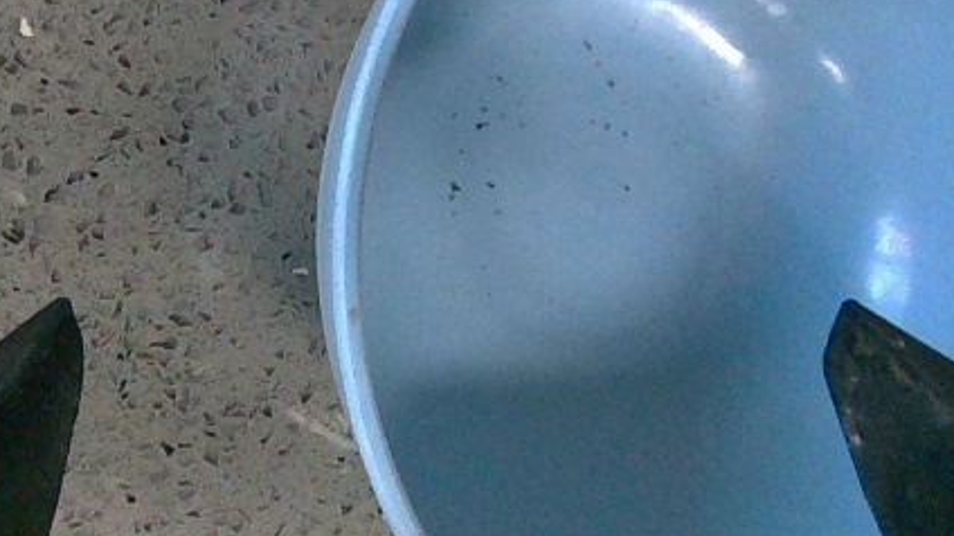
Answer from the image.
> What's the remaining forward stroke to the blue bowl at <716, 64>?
3.4 in.
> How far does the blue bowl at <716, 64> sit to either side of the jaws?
Right 2.4 in.
